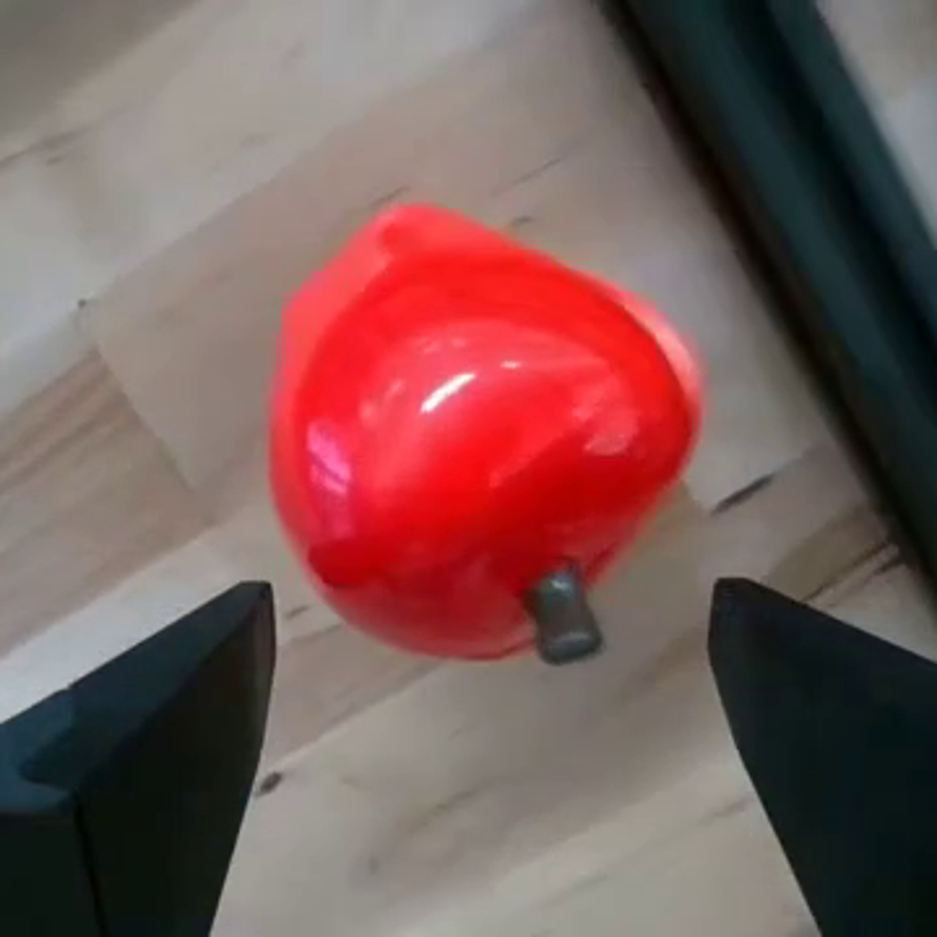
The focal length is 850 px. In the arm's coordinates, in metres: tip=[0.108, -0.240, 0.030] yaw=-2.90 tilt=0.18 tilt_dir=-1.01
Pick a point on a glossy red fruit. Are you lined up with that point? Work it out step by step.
Glossy red fruit: pixel (490, 381)
Going straight down, the gripper lands at: (503, 618)
Offset right in the image ≈ -0.003 m
Offset up in the image ≈ 0.032 m
Image right, in the arm's axes = (cos(yaw), sin(yaw)) = (cos(-2.90), sin(-2.90)) = (-0.971, -0.239)
Image up, in the arm's axes = (-sin(yaw), cos(yaw)) = (0.239, -0.971)
Move = offset right · image right + offset up · image up = -0.003 · (-0.971, -0.239) + 0.032 · (0.239, -0.971) = (0.011, -0.030) m
Goal = tip + move = (0.108, -0.240) + (0.011, -0.030) = (0.119, -0.270) m
Length of the move = √(0.011² + (-0.030)²) = 0.032 m
Lined up (within 0.02 m)? 0.032 ≥ 0.02, so no
